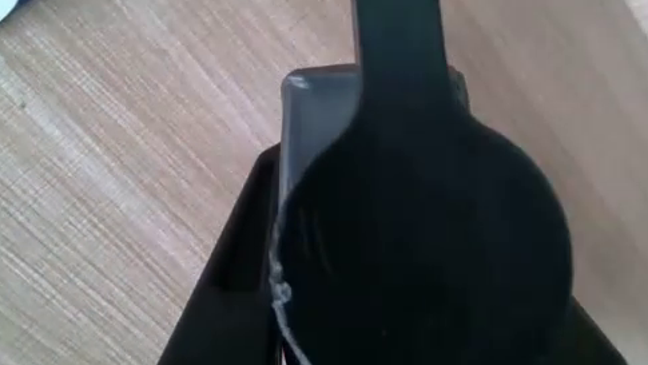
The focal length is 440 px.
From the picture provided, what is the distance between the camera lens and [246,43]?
0.815 feet

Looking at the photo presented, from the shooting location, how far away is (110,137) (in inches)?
9.06

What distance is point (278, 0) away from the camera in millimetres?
253

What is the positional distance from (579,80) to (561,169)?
0.216 ft

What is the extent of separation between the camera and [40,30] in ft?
0.715

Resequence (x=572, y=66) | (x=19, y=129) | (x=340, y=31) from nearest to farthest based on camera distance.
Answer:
(x=19, y=129), (x=340, y=31), (x=572, y=66)

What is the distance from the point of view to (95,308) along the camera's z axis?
0.764 ft

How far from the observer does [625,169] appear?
1.106ft

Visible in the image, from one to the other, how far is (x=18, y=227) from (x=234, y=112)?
0.126 m

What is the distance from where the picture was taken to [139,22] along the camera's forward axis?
0.231 m

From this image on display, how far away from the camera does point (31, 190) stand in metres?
0.221

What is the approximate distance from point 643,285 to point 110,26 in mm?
418

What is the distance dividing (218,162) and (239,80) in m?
0.048

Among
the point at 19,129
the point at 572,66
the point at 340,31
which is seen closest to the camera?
the point at 19,129

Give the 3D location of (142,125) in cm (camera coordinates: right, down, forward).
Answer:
(-9.8, -3.1, 23.4)

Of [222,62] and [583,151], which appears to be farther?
[583,151]

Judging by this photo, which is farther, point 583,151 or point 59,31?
point 583,151

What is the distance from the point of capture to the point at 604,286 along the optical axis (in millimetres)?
336

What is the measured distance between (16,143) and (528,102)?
0.314m

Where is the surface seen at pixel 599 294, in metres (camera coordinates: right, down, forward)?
(0.210, 0.086, 0.334)

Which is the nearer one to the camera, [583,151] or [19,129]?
[19,129]

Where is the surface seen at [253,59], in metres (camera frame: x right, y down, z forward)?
(-0.040, -0.070, 0.250)

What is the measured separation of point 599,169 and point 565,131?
0.042 meters
